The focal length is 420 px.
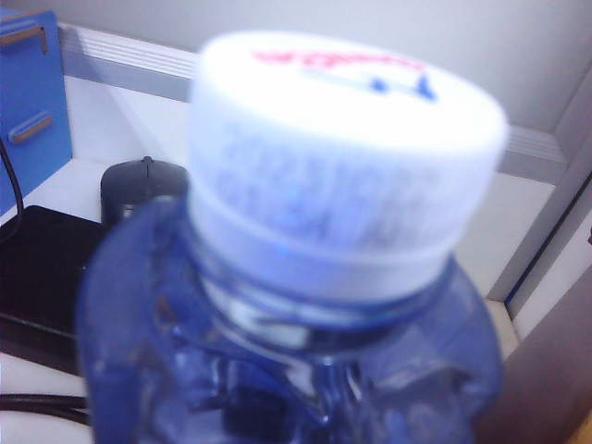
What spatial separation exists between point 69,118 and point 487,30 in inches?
12.71

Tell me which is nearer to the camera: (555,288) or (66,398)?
(66,398)

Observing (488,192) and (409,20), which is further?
(488,192)

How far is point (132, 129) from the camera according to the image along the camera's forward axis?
0.345m

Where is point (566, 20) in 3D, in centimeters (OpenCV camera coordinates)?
(17.5, -13.2, 27.7)

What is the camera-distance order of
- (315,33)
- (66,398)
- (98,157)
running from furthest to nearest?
(98,157) > (315,33) > (66,398)

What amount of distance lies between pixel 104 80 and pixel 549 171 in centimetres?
34.5

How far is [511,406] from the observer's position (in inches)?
9.18

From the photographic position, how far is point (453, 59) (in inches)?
11.80

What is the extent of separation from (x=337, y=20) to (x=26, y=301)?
25.4 centimetres

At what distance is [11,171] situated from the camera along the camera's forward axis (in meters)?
0.229

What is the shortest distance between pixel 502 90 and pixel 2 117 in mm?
338

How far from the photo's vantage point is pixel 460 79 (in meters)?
0.306

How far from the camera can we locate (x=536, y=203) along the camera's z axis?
333 millimetres

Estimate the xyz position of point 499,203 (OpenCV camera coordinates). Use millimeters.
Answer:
(158, -13, 337)

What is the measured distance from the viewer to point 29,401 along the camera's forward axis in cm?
18.8

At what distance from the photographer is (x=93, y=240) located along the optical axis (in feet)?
0.788
